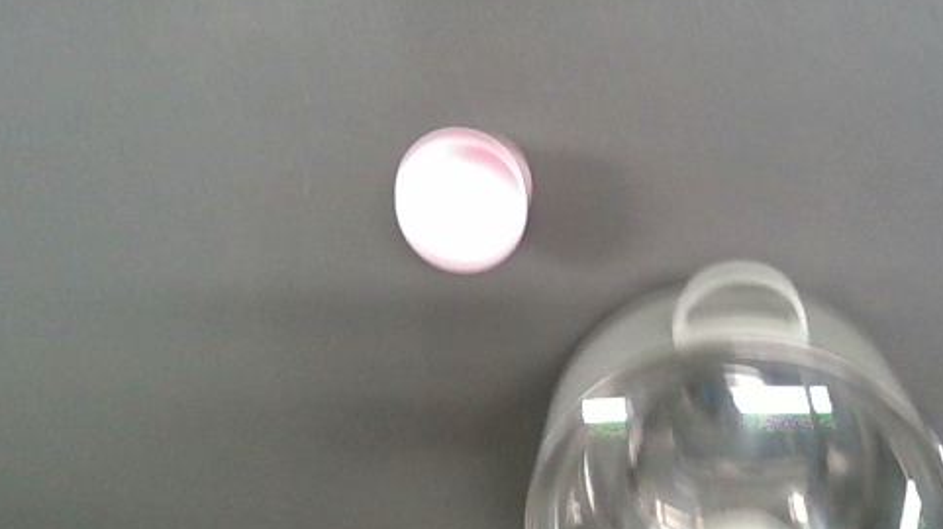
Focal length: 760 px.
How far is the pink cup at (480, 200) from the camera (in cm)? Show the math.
Physical size ≈ 8.0 cm
Opposite edges: (395, 200), (530, 200)
Apparent size = 530 - 395 = 135 px
Distance = focal length * physical size / apparent size = 760 * 8.0 / 135 = 45.0 cm
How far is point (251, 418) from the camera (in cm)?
58.1
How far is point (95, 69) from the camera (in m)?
0.51
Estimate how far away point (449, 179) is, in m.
0.44
